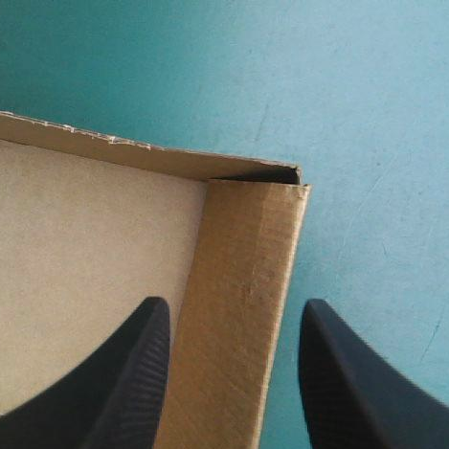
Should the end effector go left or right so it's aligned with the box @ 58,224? From what I can see, left.
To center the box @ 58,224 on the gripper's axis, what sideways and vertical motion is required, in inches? You'd move 4.3 in left and 1.6 in down.
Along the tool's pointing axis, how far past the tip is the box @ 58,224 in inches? 6.7 in forward.
